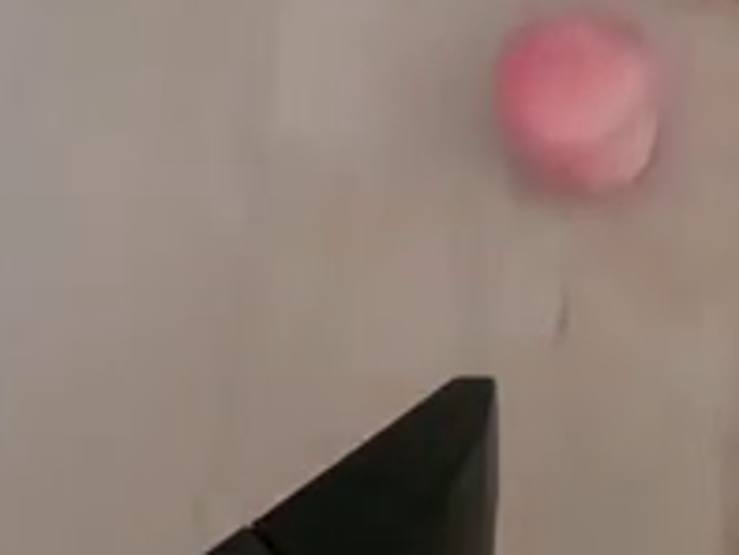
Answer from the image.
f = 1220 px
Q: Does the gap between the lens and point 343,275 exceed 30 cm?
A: Nope.
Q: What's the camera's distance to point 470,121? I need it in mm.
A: 220 mm.
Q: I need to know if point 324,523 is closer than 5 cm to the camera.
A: Nope.
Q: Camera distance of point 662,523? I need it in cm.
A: 20.7 cm.
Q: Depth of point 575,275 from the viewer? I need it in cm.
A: 21.4 cm.
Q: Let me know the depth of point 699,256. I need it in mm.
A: 213 mm.
